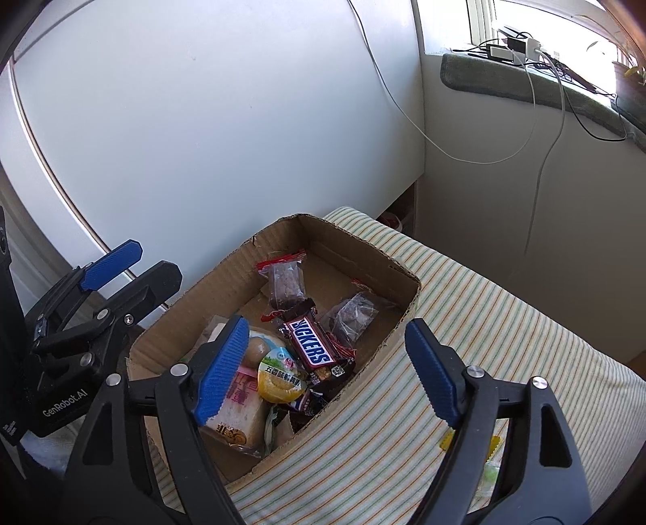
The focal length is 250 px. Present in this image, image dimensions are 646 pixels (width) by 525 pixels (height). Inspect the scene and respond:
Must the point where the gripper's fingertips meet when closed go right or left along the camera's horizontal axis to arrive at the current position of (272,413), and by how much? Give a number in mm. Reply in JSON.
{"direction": "left", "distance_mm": 41}

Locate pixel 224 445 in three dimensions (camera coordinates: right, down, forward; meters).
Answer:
(-0.093, 0.175, 0.165)

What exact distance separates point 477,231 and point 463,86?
360mm

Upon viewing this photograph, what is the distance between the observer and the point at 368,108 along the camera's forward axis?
0.350m

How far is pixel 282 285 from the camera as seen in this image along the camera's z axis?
0.759 feet

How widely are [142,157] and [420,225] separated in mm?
713

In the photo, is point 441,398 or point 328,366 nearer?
point 441,398

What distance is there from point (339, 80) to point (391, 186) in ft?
0.888

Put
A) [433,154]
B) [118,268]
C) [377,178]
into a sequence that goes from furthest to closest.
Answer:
[433,154]
[377,178]
[118,268]

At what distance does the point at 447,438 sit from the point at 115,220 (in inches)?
13.78

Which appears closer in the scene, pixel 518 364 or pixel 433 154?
pixel 518 364

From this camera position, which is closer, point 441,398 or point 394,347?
point 441,398

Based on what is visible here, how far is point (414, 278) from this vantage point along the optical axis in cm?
18.5

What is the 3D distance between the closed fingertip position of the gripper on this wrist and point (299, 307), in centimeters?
9.1

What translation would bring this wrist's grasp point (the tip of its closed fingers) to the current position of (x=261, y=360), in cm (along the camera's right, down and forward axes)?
(-5.1, 4.7, 5.2)

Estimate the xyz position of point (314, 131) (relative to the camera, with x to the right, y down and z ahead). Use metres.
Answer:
(-0.014, -0.165, 0.303)

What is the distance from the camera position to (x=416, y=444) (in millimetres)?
148

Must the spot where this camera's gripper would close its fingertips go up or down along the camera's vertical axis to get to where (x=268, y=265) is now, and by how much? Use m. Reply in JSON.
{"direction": "up", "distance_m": 0.026}

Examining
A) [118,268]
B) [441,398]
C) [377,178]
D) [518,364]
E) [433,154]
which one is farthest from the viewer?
[433,154]

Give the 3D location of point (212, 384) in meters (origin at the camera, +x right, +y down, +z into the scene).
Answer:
(-0.038, 0.044, 0.069)

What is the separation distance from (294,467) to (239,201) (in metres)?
0.281

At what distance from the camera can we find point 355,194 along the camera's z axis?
0.429 metres

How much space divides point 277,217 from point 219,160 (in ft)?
0.386

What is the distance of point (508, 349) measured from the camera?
0.175m

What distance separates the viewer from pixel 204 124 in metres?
0.200

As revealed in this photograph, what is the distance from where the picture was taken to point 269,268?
251 millimetres

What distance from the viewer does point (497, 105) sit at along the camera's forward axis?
326 millimetres
